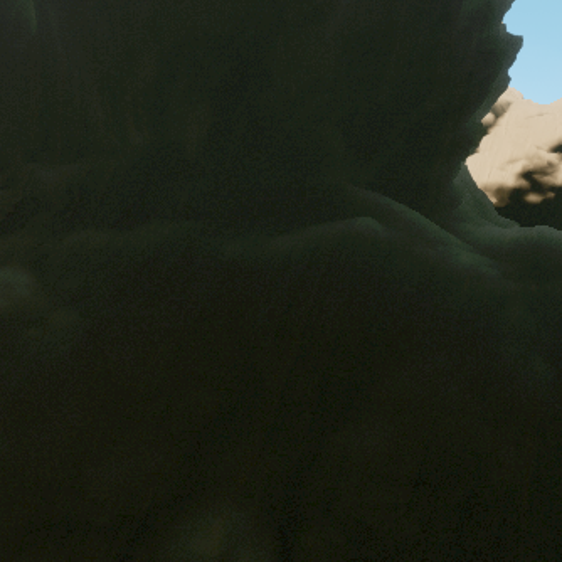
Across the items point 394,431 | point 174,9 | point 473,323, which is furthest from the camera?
point 174,9

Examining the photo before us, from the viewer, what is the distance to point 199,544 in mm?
21014

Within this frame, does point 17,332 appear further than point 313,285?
No

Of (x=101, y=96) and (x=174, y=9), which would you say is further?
(x=101, y=96)

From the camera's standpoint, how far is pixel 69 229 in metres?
29.0

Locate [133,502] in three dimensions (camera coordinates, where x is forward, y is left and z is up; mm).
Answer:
(21976, 5467, -8113)

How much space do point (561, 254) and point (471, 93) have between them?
13092 mm

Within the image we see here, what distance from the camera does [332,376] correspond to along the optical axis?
2555 cm

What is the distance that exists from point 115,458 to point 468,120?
28.0 m

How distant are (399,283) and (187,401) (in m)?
10.9

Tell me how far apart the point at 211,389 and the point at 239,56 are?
16.6m

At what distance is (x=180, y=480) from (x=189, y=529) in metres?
2.06

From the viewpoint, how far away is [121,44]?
89.7 feet

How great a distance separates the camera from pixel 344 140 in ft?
104

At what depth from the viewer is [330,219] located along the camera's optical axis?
29.5 metres

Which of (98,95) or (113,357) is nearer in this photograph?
(113,357)

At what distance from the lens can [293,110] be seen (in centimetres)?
3027

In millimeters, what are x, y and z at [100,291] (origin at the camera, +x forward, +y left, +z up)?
(25721, 8324, -332)

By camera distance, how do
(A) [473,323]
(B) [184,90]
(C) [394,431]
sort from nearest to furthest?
(C) [394,431] → (A) [473,323] → (B) [184,90]

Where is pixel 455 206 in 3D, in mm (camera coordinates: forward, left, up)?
(35379, -11780, 5155)

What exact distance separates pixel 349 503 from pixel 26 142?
25.4 metres

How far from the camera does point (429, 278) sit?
26369mm

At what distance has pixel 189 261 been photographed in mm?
27567
